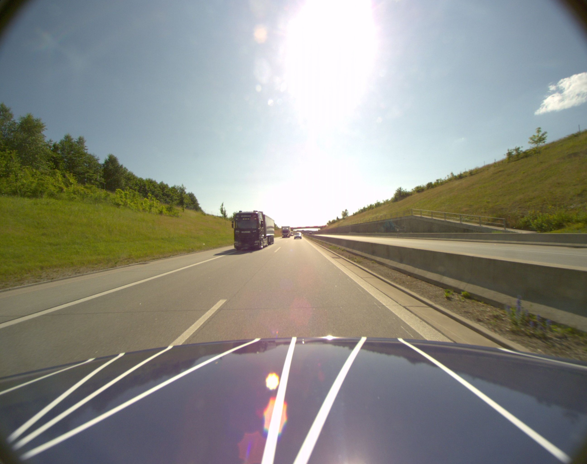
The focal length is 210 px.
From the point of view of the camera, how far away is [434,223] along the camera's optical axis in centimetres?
2810

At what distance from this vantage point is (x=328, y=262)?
10977mm

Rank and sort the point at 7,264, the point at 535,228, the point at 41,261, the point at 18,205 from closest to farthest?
1. the point at 7,264
2. the point at 41,261
3. the point at 18,205
4. the point at 535,228

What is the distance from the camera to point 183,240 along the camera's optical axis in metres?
23.6

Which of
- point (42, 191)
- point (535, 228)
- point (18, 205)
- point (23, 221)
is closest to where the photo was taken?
point (23, 221)

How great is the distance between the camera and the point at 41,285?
25.7ft

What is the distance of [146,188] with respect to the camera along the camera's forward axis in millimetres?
48447

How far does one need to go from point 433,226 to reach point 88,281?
3390cm

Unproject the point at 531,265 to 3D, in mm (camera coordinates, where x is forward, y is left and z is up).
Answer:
(7464, -8576, -1141)

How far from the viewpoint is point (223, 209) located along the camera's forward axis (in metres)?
67.7

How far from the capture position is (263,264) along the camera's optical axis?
1112 centimetres

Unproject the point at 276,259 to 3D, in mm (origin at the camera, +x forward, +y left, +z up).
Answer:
(13066, 1136, -1568)

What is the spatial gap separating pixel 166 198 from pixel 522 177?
70.5 meters

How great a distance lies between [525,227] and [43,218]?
126ft

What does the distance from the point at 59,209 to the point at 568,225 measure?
130 ft

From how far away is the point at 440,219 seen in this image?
2683 centimetres

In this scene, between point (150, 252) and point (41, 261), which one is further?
point (150, 252)

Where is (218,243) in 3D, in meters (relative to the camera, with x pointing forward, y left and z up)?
(28.50, 10.48, -1.29)

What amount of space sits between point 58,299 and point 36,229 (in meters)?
11.3

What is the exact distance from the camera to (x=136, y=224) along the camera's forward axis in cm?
1984

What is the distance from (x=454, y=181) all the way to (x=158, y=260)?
62566mm

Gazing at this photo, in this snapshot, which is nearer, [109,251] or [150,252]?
[109,251]

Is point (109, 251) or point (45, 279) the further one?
point (109, 251)
